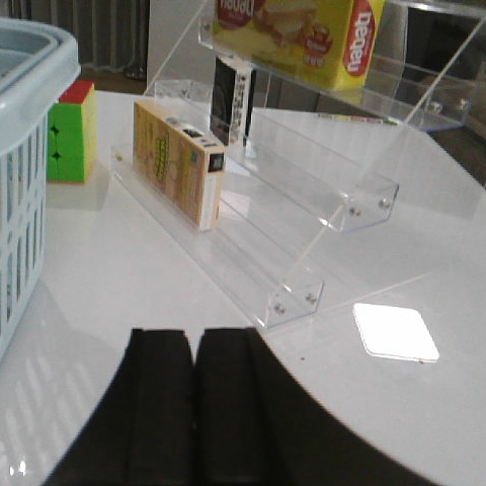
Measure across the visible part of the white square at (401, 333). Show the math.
Actual span ~ 5.5 cm
Edge pixels: (358, 329), (430, 336)
Span in the image = sqrt((430 - 358)**2 + (336 - 329)**2) = 72 px
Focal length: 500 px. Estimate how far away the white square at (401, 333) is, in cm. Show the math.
Distance from the camera = focal length * actual span / span in the image = 500 * 5.5 / 72 = 38.2 cm
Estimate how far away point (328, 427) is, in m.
0.07
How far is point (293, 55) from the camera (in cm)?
45.7
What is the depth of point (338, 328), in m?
0.39
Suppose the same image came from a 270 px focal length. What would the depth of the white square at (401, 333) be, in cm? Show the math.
Distance from the camera = focal length * actual span / span in the image = 270 * 5.5 / 72 = 20.6 cm
